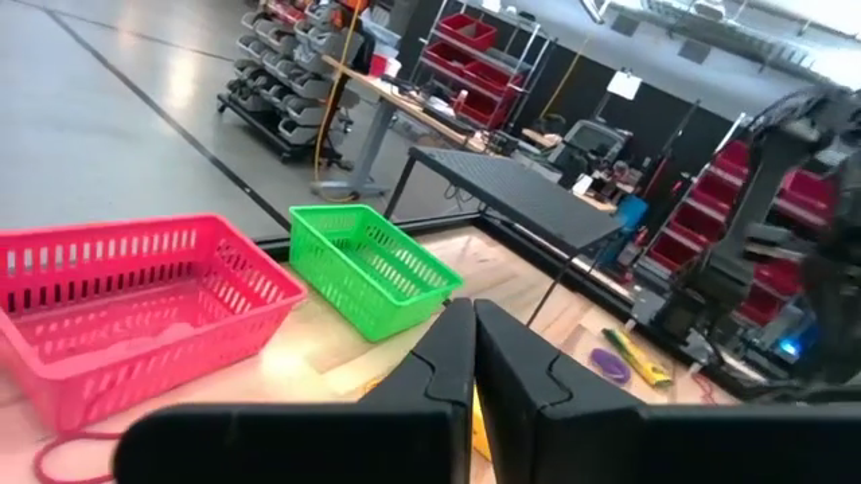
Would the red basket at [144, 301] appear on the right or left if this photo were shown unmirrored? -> left
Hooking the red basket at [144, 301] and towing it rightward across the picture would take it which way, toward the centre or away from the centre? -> toward the centre
